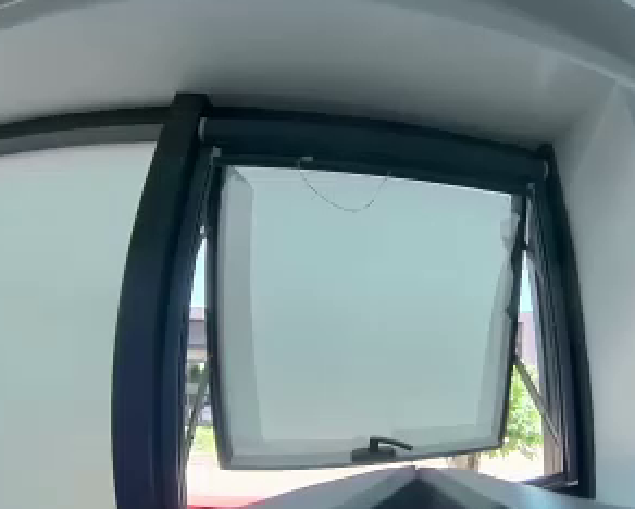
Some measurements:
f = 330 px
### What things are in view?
A tilted-open window with a dark frame and handle, support arms, a thin hanging cord, some greenery outside and part of a gripper.

### Of the two, the point at (362,379) and the point at (525,103), which one is farther back? Answer in a sentence.
In this photo, of the point at (362,379) and the point at (525,103), the more distant one is the point at (362,379).

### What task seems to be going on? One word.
Window-handling

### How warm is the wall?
Can't tell from a photo.

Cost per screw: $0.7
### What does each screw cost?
Each screw costs $0.7.

### I'm wondering how far the sash located at (357,318) is from the point at (525,103). In cm, please. Answer in a sentence.
The 3D distance between the point at (525,103) and the sash located at (357,318) comes to 67.8 centimeters.

### Range to the sash located at (357,318) (cm)? Answer in a sentence.
The depth of the sash located at (357,318) is 83.4 centimeters.

